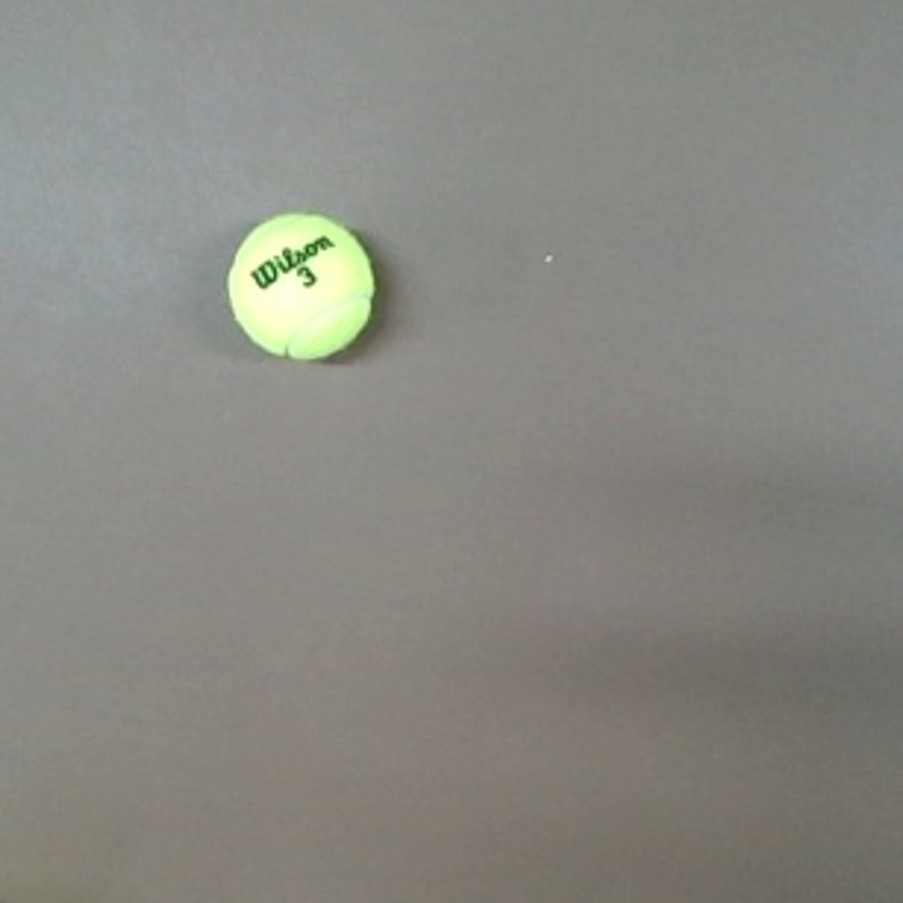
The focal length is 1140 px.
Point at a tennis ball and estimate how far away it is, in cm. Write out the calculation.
Position in the image: (301, 286)
Opposite edges: (230, 288), (372, 288)
Apparent size = 372 - 230 = 142 px
Physical size: about 6.6 cm
Depth = focal length * physical size / apparent size = 1140 * 6.6 / 142 = 53.0 cm
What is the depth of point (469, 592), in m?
0.60
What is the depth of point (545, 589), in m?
0.60
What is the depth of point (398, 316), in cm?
58.0
